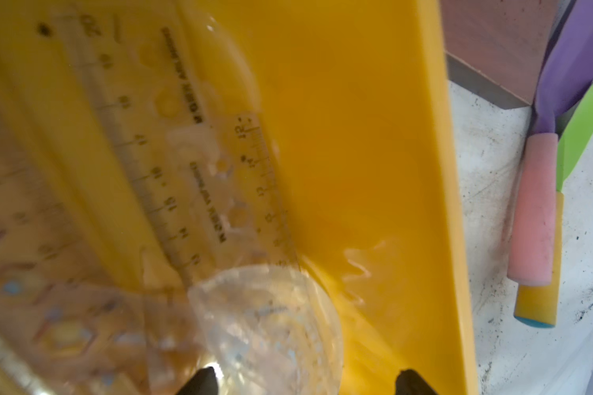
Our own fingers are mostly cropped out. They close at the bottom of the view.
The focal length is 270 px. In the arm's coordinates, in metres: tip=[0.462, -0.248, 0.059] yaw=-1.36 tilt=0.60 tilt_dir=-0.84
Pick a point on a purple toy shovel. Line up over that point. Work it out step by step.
Purple toy shovel: at (581, 53)
Where the gripper would land: (273, 337)
Gap right in the picture ≈ 0.232 m
Gap up in the picture ≈ 0.149 m
Picture right, in the arm's axes = (cos(yaw), sin(yaw)) = (cos(-1.36), sin(-1.36)) = (0.209, -0.978)
Picture up, in the arm's axes = (-sin(yaw), cos(yaw)) = (0.978, 0.209)
Move = gap right · picture right + gap up · picture up = 0.232 · (0.209, -0.978) + 0.149 · (0.978, 0.209) = (0.194, -0.196) m
Target = tip + move = (0.462, -0.248) + (0.194, -0.196) = (0.656, -0.444) m
Distance to move = √(0.194² + (-0.196)²) = 0.276 m
Lined up before the move (within 0.02 m)? 0.276 ≥ 0.02, so no
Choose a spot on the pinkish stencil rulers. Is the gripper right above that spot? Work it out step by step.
Pinkish stencil rulers: at (18, 266)
Where the gripper would land: (273, 337)
Gap right in the picture ≈ -0.077 m
Gap up in the picture ≈ 0.044 m
Picture right, in the arm's axes = (cos(yaw), sin(yaw)) = (cos(-1.36), sin(-1.36)) = (0.209, -0.978)
Picture up, in the arm's axes = (-sin(yaw), cos(yaw)) = (0.978, 0.209)
Move = gap right · picture right + gap up · picture up = -0.077 · (0.209, -0.978) + 0.044 · (0.978, 0.209) = (0.027, 0.085) m
Target = tip + move = (0.462, -0.248) + (0.027, 0.085) = (0.489, -0.163) m
Distance to move = √(0.027² + 0.085²) = 0.089 m
Lined up (within 0.02 m)? 0.089 ≥ 0.02, so no
